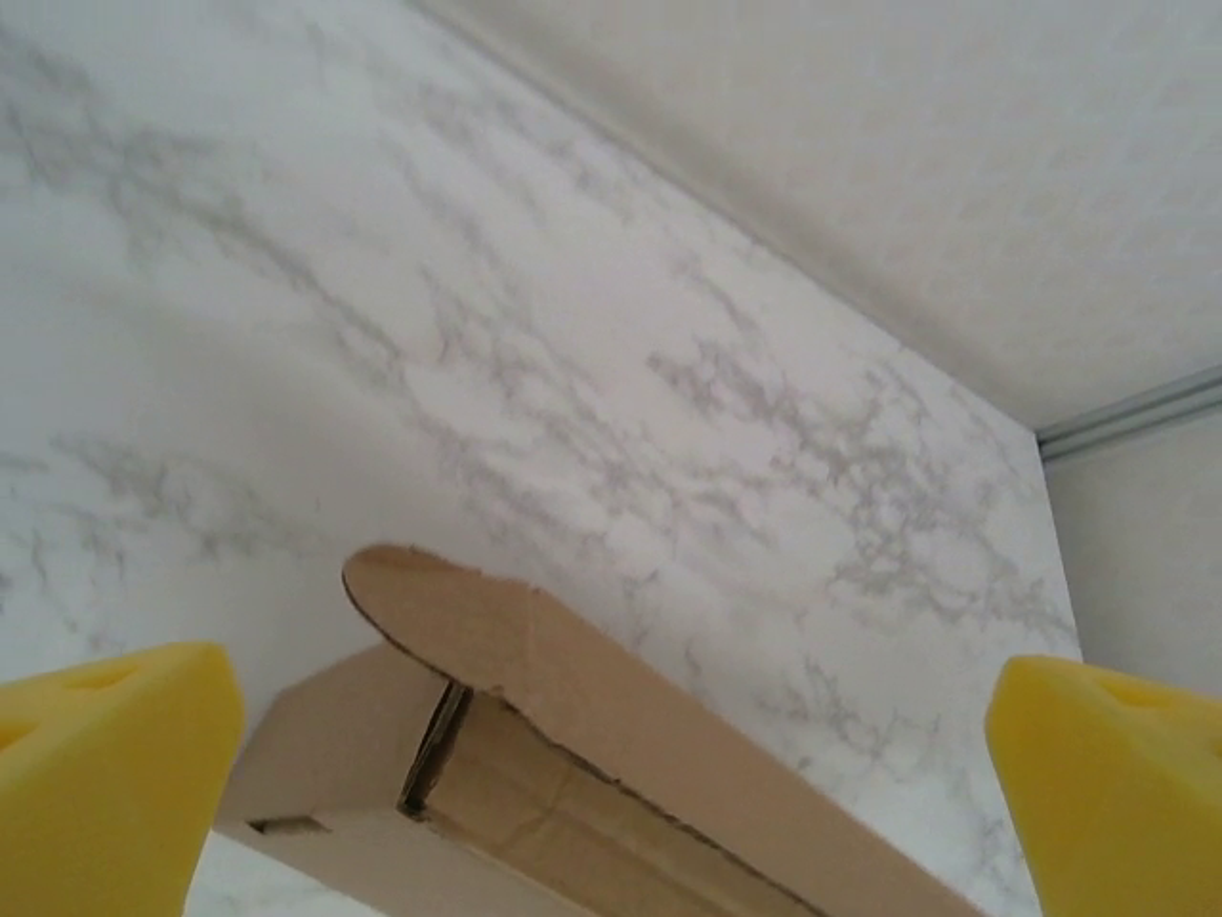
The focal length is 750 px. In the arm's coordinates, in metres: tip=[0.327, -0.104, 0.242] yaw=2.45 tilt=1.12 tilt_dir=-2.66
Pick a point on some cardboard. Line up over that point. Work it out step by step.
Cardboard: at (493, 763)
Spot straight below the gripper: (208, 769)
Gap right in the picture: about 0.023 m
Gap up in the picture: about -0.004 m
Picture right, in the arm's axes = (cos(yaw), sin(yaw)) = (cos(2.45), sin(2.45)) = (-0.770, 0.638)
Picture up, in the arm's axes = (-sin(yaw), cos(yaw)) = (-0.638, -0.770)
Move = gap right * picture right + gap up * picture up = 0.023 * (-0.770, 0.638) + (-0.004) * (-0.638, -0.770) = (-0.015, 0.018) m
New position = tip + move = (0.327, -0.104) + (-0.015, 0.018) = (0.312, -0.086) m
Distance to move = sqrt((-0.015)^2 + 0.018^2) = 0.023 m
Lined up to begin with (within 0.02 m)? 0.023 >= 0.02, so no
